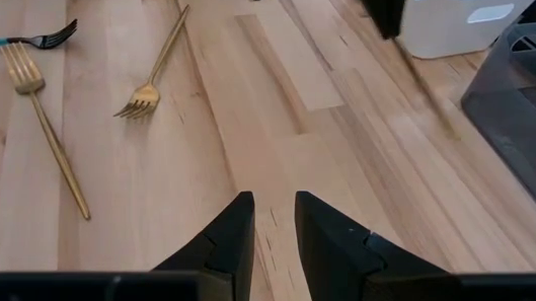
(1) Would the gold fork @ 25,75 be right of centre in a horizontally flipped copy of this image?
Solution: Yes
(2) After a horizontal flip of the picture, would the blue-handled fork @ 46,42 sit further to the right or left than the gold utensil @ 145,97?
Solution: Right
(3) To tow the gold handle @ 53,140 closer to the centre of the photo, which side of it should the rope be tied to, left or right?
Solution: Right
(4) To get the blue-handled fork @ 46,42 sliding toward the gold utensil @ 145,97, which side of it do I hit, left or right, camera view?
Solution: Left
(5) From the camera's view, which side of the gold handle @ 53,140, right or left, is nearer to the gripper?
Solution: Right
